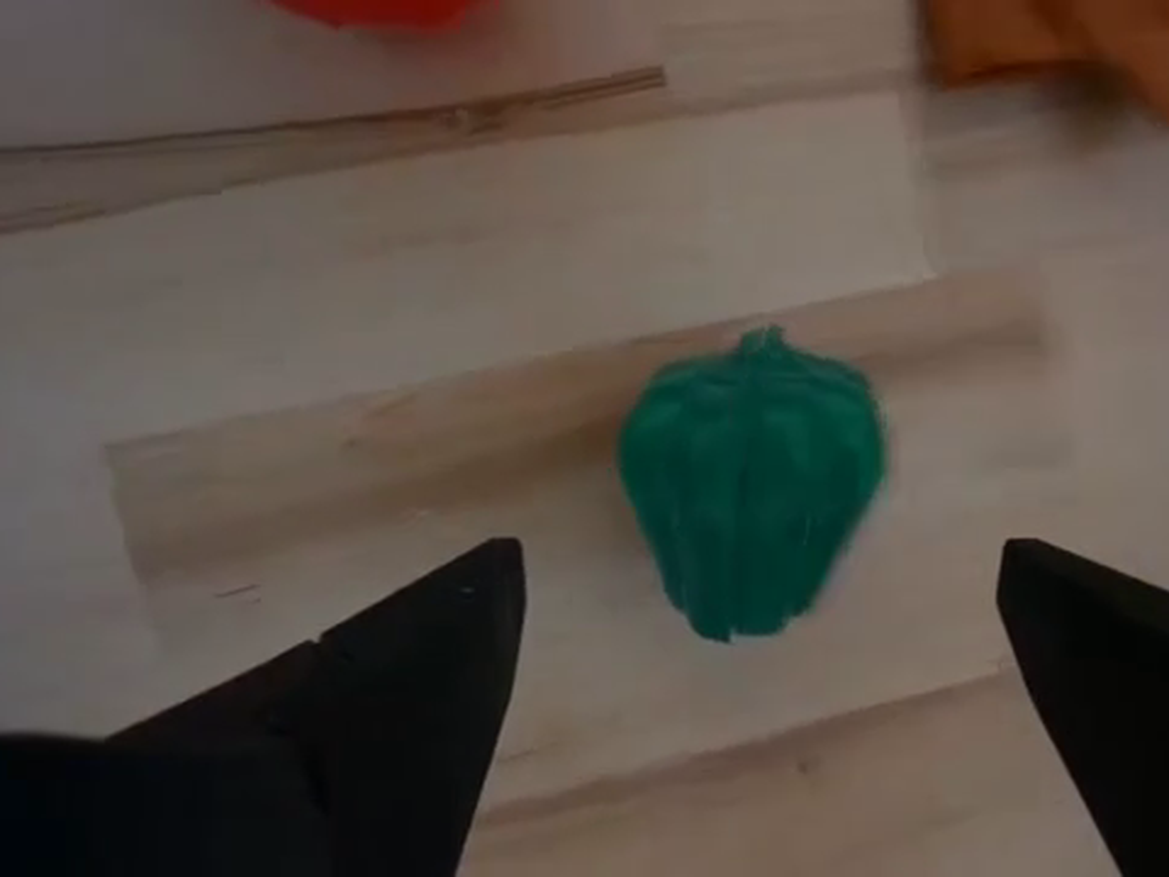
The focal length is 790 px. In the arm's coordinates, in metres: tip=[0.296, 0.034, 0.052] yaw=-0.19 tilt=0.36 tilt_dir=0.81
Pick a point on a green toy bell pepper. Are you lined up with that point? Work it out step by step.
Green toy bell pepper: at (751, 483)
Where the gripper would land: (722, 549)
Offset right in the image ≈ 0.004 m
Offset up in the image ≈ 0.012 m
Image right, in the arm's axes = (cos(yaw), sin(yaw)) = (cos(-0.19), sin(-0.19)) = (0.982, -0.189)
Image up, in the arm's axes = (-sin(yaw), cos(yaw)) = (0.189, 0.982)
Move = offset right × image right + offset up × image up = 0.004 × (0.982, -0.189) + 0.012 × (0.189, 0.982) = (0.006, 0.011) m
Goal = tip + move = (0.296, 0.034) + (0.006, 0.011) = (0.302, 0.045) m
Distance to move = √(0.006² + 0.011²) = 0.013 m
Lined up (within 0.02 m)? 0.013 < 0.02, so yes
